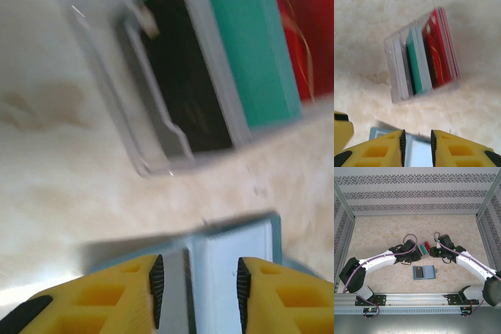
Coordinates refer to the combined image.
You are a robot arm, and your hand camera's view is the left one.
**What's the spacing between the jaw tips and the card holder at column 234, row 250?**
About 12.5 cm.

